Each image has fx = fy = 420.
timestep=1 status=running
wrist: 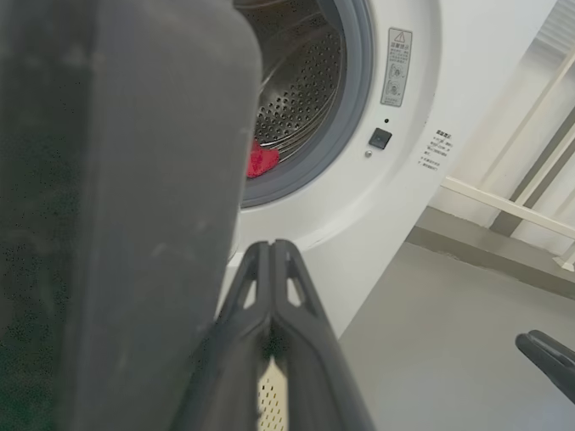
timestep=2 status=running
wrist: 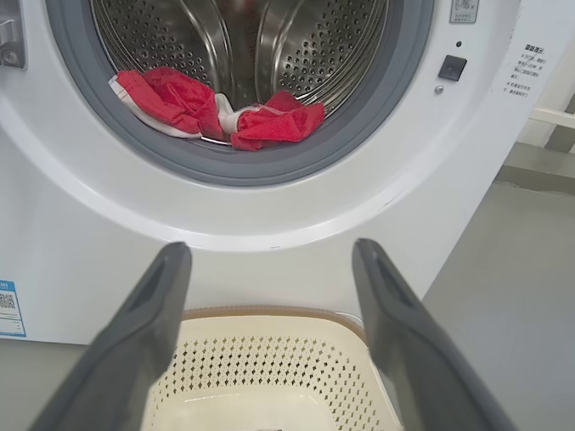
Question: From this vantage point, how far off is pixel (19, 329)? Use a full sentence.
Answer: The estimated depth of pixel (19, 329) from the camera is 0.531 m.

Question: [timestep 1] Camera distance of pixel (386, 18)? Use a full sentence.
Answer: From the lens, pixel (386, 18) is about 0.404 m away.

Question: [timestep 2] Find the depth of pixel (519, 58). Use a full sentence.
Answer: Pixel (519, 58) appears at a camera distance of 0.366 m.

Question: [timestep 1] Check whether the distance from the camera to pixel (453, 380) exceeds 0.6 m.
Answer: yes

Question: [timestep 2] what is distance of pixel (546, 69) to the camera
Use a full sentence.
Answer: The z-distance from the camera to pixel (546, 69) is 0.375 m.

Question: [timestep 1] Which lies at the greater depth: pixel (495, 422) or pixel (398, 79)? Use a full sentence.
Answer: Of pixel (495, 422) and pixel (398, 79), the one with the larger depth is pixel (495, 422).

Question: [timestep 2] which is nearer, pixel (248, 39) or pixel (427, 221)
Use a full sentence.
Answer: Comparing pixel (248, 39) with pixel (427, 221), the nearer to the camera is pixel (427, 221).

